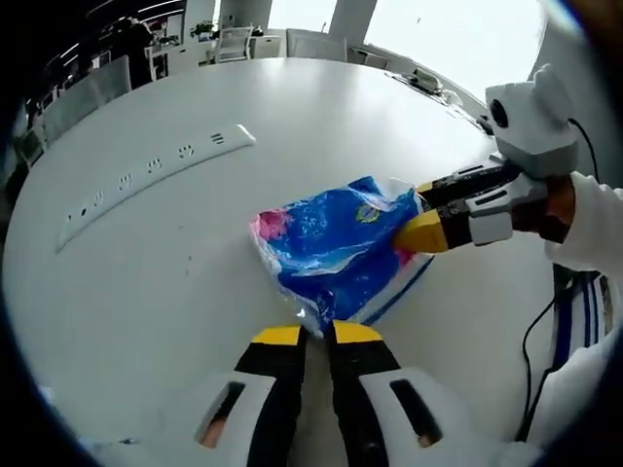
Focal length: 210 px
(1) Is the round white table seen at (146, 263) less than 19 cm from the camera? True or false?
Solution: true
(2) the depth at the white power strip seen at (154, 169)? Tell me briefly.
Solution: Depth: 16.7 cm.
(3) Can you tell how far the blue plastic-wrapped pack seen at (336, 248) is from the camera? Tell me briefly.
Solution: 13.4 cm.
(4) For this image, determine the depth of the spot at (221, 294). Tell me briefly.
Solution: Roughly 12.2 cm from the viewpoint.
